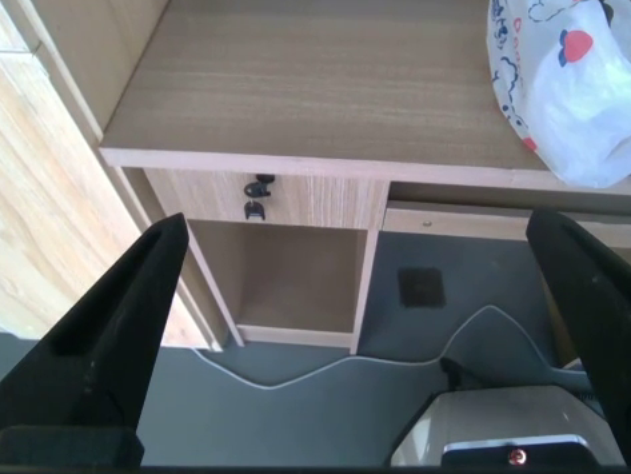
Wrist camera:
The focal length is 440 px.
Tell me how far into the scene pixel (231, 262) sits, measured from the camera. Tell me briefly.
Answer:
Close to 88.3 centimetres.
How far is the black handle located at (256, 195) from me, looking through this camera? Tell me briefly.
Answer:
49.4 centimetres.
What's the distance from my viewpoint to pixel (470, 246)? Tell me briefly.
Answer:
Estimated at 121.9 centimetres.
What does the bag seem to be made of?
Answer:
It seems to be made of thin plastic.
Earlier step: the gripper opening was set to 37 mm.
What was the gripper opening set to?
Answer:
It was set to 37 mm.
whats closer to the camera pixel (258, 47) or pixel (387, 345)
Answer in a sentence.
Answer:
Pixel (258, 47) is the nearer one.
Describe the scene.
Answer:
A wrist or gripper camera looks down at a wooden desk with a drawer and an open compartment below it. A printed white bag sits on the desktop at the right. A pale cable runs across the grey floor, near a silver and black object at the bottom.
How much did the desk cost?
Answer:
Can't tell from the photo.
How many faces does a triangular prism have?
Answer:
Five faces.
